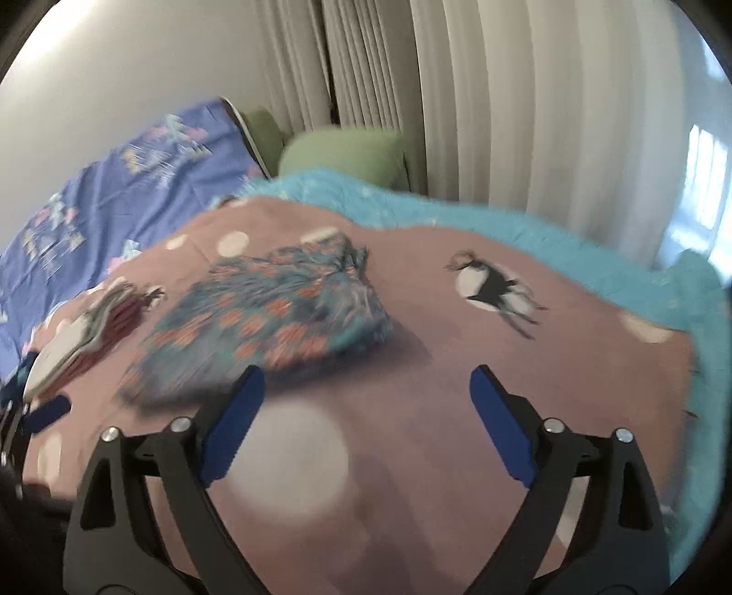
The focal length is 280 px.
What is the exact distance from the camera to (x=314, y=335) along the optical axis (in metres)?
0.17

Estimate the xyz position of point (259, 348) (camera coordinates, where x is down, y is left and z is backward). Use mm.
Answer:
(38, 70, -172)

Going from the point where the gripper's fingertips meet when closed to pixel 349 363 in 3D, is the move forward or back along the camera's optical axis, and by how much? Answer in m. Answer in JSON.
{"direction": "forward", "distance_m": 0.048}

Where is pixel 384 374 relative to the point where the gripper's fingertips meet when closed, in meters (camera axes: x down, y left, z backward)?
(0.017, -0.010, -0.041)

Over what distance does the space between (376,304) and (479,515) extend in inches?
5.47

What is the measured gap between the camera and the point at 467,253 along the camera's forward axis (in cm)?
26.7

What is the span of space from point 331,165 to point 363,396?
0.66 m

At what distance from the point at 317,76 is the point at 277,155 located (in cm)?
37.3

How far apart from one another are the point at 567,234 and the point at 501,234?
0.10 m

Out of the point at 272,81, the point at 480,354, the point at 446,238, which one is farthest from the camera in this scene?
the point at 272,81

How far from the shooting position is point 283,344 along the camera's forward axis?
170 millimetres

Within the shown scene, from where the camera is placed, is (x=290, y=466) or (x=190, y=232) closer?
(x=290, y=466)

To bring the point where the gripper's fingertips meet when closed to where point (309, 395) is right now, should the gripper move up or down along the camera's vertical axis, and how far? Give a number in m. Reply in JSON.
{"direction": "down", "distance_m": 0.028}

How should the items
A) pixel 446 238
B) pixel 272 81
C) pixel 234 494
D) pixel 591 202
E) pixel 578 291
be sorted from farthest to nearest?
pixel 272 81, pixel 591 202, pixel 446 238, pixel 578 291, pixel 234 494

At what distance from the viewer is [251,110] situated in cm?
95.5

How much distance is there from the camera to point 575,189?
1.570 ft

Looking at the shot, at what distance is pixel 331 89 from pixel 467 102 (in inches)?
21.09

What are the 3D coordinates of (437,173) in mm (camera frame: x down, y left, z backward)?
(-345, -210, -764)

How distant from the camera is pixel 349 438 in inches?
5.51

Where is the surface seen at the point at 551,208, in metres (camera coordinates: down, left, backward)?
(-0.195, -0.445, -0.545)

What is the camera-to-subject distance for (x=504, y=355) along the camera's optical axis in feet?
0.57

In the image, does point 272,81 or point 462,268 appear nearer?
point 462,268

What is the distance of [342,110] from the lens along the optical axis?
84.5 centimetres

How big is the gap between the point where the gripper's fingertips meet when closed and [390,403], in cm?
4.2

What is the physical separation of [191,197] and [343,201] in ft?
2.08

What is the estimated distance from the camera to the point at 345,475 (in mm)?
124

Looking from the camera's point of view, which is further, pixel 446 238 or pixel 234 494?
pixel 446 238
